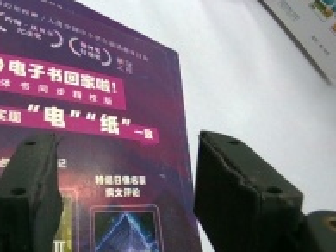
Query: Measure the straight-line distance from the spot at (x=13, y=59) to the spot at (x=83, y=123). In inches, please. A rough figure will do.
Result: In the real scene, the spot at (x=13, y=59) and the spot at (x=83, y=123) are separated by 2 inches, point to point.
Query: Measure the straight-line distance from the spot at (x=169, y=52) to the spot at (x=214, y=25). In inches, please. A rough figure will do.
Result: In the real scene, the spot at (x=169, y=52) and the spot at (x=214, y=25) are separated by 4 inches, point to point.
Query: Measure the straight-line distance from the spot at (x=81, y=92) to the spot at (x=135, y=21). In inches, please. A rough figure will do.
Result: In the real scene, the spot at (x=81, y=92) and the spot at (x=135, y=21) are separated by 5 inches, point to point.
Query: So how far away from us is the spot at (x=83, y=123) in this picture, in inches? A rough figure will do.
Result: The z-distance from the camera to the spot at (x=83, y=123) is 7 inches.
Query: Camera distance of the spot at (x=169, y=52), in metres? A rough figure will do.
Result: Measured from the camera, the spot at (x=169, y=52) is 0.29 metres away.
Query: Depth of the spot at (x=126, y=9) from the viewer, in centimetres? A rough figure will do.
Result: The z-distance from the camera to the spot at (x=126, y=9) is 30 centimetres.
